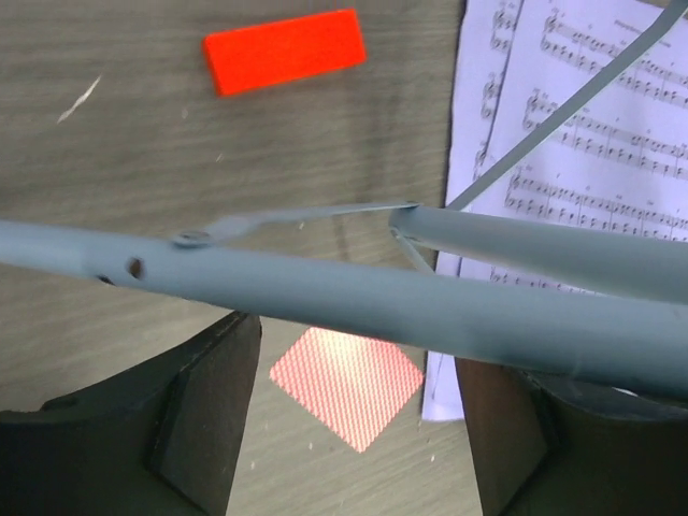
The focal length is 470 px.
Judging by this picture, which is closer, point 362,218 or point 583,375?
point 583,375

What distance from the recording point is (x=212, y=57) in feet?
0.678

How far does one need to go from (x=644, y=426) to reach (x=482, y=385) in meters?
0.064

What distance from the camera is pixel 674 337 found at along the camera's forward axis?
0.074 m

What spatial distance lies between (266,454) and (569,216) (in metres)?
0.251

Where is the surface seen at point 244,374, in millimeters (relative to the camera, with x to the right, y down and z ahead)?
(-28, 33, 132)

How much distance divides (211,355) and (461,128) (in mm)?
228

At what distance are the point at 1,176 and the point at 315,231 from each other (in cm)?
14.0

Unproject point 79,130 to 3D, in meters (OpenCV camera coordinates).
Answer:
(-0.113, -0.055, 0.202)

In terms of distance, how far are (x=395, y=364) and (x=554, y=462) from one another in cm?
22.4

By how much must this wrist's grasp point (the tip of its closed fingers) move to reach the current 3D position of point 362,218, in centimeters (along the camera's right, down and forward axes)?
(0.8, -4.1, 11.6)

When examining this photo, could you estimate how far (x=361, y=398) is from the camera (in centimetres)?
28.5

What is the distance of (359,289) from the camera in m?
0.099

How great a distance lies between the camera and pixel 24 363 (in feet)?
0.685

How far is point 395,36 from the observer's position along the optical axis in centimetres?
25.4

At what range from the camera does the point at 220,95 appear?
0.221m

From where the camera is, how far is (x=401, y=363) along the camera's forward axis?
0.960 ft

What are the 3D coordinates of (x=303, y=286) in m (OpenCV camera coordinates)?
(-0.009, 0.006, 0.104)

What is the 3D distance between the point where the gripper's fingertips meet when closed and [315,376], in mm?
131

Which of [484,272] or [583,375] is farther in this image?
[484,272]

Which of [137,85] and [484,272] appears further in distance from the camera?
[484,272]

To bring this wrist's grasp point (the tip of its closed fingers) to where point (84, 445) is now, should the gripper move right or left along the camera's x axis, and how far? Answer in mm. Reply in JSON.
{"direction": "left", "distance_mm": 35}

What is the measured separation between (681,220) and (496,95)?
0.589ft

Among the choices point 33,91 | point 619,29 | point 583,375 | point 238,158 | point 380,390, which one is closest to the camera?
point 583,375

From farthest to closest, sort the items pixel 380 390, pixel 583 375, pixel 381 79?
pixel 380 390 → pixel 381 79 → pixel 583 375

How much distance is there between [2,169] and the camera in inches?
7.63

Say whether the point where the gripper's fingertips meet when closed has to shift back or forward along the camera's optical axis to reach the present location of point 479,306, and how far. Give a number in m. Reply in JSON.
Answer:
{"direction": "back", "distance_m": 0.061}
